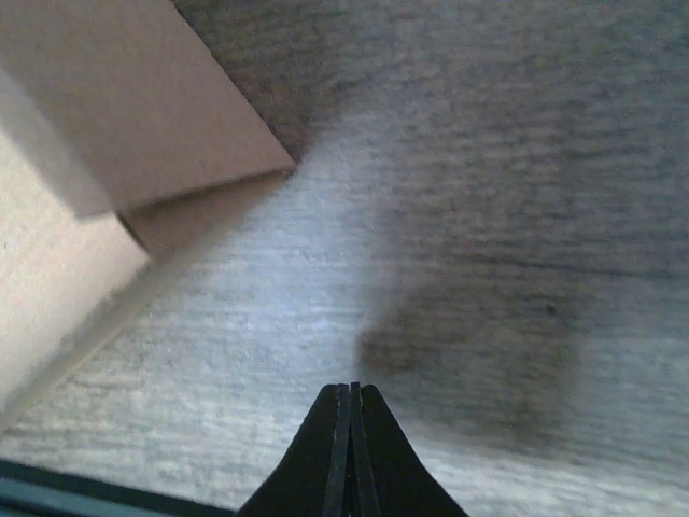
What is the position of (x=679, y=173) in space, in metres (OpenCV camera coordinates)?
(0.059, -0.015, 0.072)

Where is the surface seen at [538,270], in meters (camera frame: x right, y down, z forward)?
(0.039, 0.003, 0.084)

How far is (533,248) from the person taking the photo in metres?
0.083

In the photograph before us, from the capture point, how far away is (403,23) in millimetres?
77

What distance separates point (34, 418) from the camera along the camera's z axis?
14.6 cm

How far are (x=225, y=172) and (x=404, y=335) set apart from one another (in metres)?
0.055

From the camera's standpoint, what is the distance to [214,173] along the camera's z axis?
0.063m

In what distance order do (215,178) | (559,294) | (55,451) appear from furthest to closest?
1. (55,451)
2. (559,294)
3. (215,178)

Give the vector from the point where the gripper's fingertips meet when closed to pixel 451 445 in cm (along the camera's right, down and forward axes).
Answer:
(2.5, 1.1, 0.7)

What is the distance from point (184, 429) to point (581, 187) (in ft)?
0.404

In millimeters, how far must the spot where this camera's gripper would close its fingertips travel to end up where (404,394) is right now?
15

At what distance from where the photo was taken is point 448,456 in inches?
4.07

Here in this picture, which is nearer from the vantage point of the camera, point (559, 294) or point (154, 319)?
point (559, 294)

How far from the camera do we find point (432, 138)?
0.082 m

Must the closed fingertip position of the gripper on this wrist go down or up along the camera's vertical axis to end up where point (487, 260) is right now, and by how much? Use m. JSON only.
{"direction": "up", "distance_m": 0.034}

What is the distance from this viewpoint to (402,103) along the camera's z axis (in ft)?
0.268

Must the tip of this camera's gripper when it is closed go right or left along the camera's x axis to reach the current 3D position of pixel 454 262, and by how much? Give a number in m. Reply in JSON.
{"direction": "right", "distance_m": 0.022}

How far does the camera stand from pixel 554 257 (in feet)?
0.270

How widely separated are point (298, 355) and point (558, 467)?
6.6 centimetres

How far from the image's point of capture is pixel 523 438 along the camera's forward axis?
96 mm

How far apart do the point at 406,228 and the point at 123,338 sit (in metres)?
0.089

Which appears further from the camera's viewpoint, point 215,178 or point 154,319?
point 154,319

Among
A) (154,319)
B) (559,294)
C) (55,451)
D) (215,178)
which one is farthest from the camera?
(55,451)

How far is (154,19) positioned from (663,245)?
0.332ft

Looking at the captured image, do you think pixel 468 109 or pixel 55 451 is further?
pixel 55 451

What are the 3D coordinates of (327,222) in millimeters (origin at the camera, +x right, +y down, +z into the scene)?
(-3, -8, 93)
